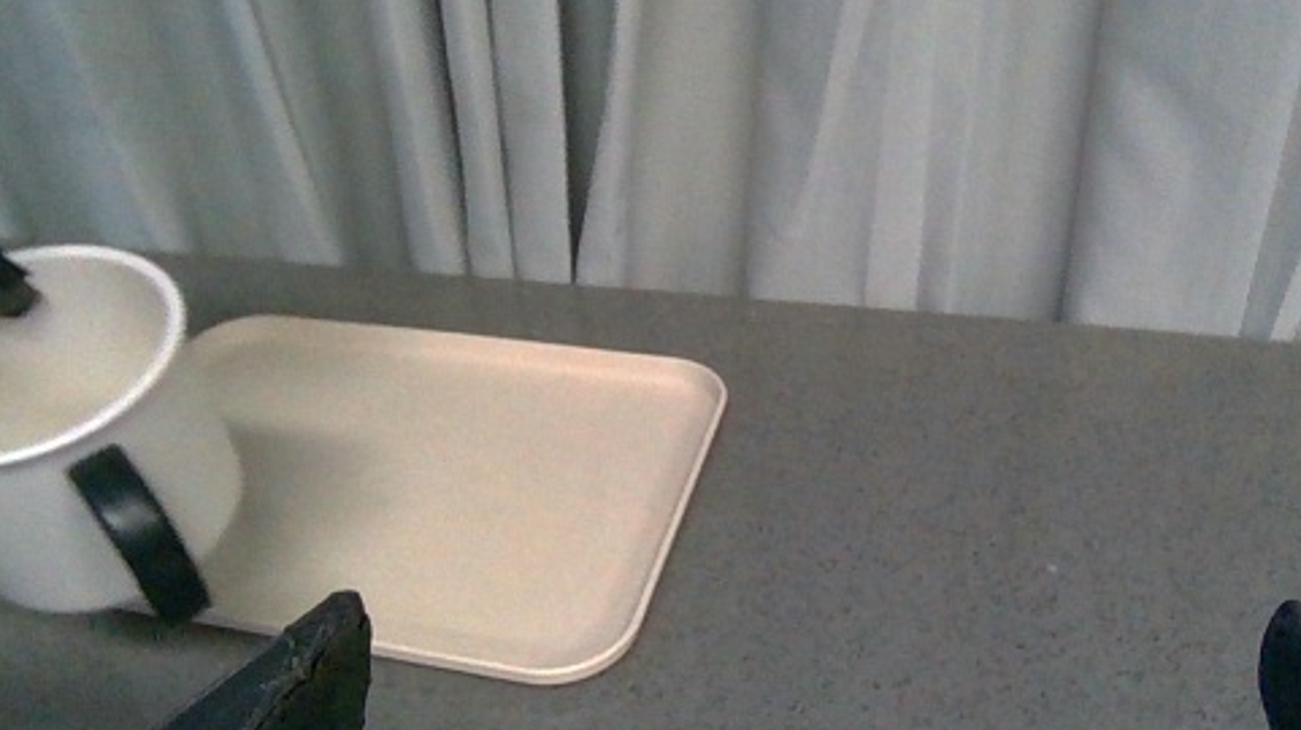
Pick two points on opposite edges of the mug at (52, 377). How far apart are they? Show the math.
Real span: about 12.7 cm
Edges: (52, 247), (52, 609)
Span in the image = 609 - 247 = 362 px
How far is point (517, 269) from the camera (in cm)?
69.6
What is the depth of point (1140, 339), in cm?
62.1
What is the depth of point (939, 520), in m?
0.48
